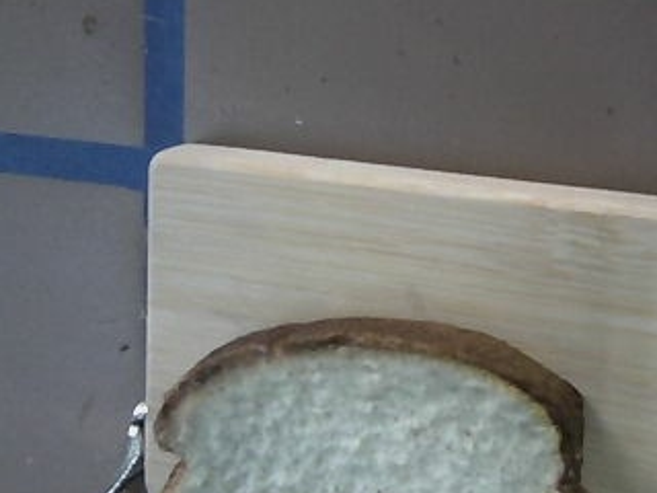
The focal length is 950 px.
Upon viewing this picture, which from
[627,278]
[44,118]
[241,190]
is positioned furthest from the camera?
[44,118]

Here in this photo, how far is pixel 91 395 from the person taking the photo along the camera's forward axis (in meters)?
0.247

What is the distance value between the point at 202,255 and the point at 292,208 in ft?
0.080

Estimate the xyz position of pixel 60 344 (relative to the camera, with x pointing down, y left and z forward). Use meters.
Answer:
(0.025, 0.067, 0.247)

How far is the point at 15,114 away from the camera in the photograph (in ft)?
0.778

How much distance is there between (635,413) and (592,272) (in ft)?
0.100

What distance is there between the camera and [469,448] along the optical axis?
18.6 cm

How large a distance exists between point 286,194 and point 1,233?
8.3cm

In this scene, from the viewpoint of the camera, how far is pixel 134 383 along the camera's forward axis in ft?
0.795

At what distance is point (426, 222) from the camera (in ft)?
0.642

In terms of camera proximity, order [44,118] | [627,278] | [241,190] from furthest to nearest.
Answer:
[44,118] > [241,190] > [627,278]

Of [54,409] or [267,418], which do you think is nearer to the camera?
[267,418]

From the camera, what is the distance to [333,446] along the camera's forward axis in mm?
198

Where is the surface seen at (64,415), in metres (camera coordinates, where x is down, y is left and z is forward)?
(0.043, 0.067, 0.251)

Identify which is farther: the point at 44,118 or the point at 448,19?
the point at 44,118

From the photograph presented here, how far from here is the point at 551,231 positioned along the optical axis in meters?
0.187

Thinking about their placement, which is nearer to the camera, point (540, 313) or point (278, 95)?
point (540, 313)

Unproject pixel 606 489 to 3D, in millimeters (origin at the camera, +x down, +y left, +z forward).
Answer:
(50, -57, 193)

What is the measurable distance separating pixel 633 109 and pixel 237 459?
11.0cm

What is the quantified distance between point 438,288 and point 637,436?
0.050m

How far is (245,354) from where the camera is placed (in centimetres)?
20.1

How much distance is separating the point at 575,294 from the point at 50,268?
0.427 feet

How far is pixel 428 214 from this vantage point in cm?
19.5
